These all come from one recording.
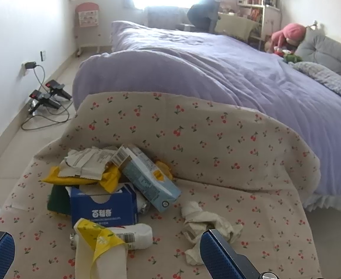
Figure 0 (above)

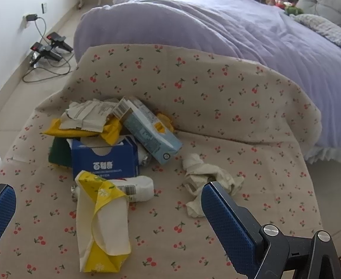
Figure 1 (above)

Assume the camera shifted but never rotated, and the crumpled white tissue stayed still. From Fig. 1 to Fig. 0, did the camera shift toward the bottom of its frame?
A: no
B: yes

A

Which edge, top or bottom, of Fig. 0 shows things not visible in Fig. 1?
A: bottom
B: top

B

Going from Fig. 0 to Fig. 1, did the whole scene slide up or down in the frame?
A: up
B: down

A

